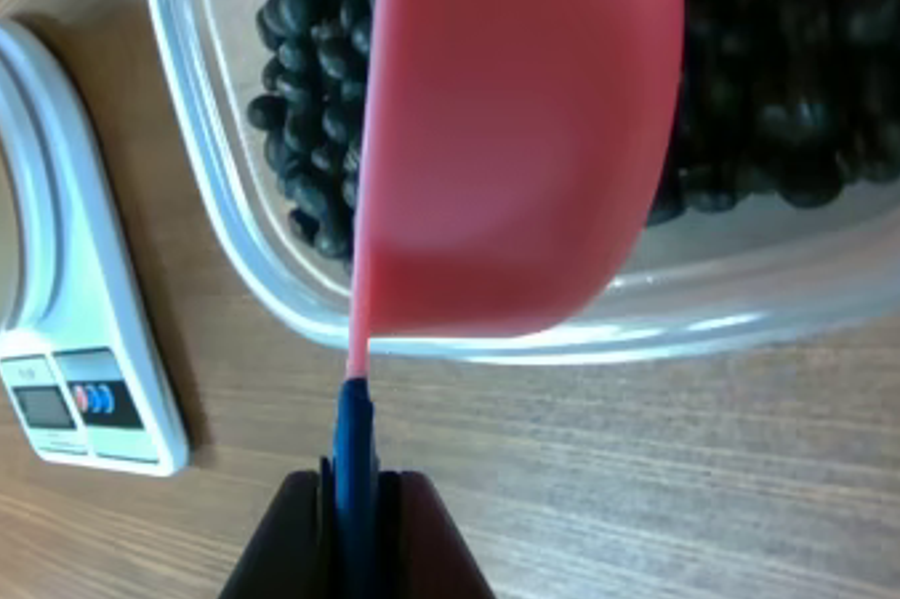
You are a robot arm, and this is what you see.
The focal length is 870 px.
Does dragging the bowl at pixel (x=746, y=278) rightward take it away from the middle of the image? yes
Laying a cloth over one half of the frame, left or right, which half leaves the part of the bowl at pixel (x=746, y=278) uncovered? left
To centre the scale at pixel (x=83, y=376) in the frame, would a left or right pan of the camera help? left
Starting at the middle of the photo, does the path to the scale at pixel (x=83, y=376) head away from or towards the left border? towards
